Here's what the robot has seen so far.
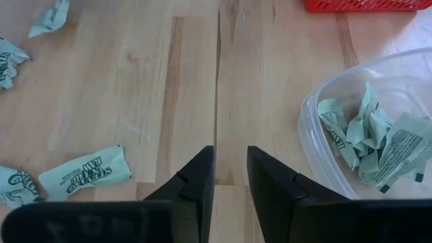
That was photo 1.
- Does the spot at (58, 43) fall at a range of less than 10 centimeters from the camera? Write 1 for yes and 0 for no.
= 0
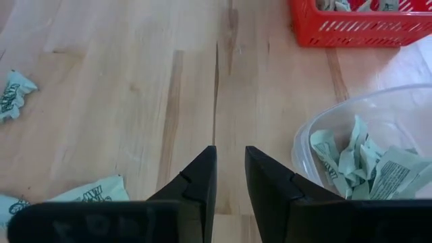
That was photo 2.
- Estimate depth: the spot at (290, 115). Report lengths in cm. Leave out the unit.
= 20.6
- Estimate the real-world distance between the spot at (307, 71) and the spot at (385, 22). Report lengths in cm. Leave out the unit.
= 7.7
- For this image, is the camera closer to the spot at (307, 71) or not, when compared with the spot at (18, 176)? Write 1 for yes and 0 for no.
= 0
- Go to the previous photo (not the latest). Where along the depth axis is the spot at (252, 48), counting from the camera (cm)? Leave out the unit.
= 20.5
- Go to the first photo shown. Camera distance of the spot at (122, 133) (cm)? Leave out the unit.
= 17.6
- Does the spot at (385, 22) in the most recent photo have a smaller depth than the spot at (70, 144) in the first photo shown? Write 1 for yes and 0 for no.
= 0
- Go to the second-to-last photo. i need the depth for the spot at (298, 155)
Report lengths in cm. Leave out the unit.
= 17.7
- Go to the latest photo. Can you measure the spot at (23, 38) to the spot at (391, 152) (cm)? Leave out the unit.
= 34.8
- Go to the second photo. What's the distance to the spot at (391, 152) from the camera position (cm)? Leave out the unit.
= 16.4
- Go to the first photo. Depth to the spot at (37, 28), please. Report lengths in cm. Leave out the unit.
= 19.4
